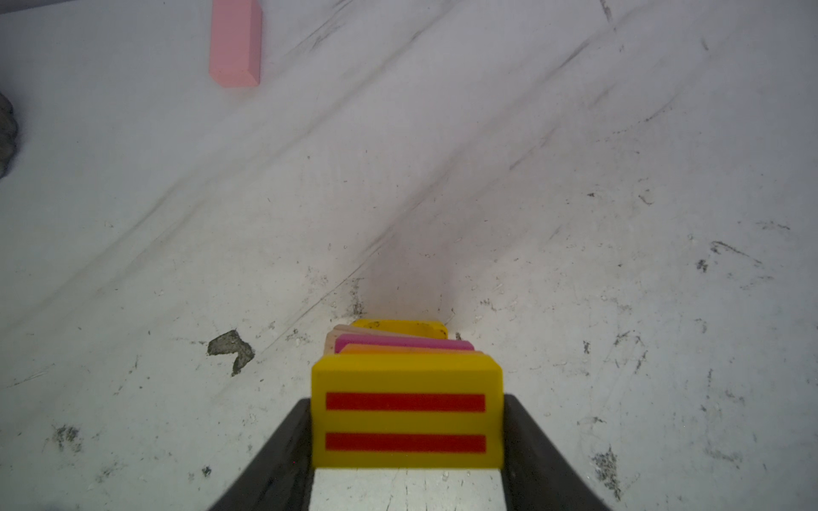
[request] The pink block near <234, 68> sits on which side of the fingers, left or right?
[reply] left
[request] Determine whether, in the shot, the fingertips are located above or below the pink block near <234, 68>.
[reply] below
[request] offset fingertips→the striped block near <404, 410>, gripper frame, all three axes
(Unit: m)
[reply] right 0.001 meters, then up 0.010 meters, then back 0.007 meters
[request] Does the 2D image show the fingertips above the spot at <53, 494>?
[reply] yes
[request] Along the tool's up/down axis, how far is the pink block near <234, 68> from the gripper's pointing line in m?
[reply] up 0.102 meters
